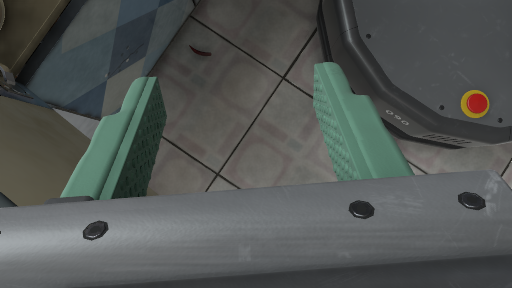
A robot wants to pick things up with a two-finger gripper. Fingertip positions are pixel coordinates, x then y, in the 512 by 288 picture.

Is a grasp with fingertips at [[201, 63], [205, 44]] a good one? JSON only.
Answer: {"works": true}

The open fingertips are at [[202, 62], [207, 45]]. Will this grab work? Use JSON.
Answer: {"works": true}

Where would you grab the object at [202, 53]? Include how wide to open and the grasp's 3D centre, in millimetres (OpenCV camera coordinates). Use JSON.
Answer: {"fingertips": [[197, 62], [204, 44]], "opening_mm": 46, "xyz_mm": [-130, -214, 902]}

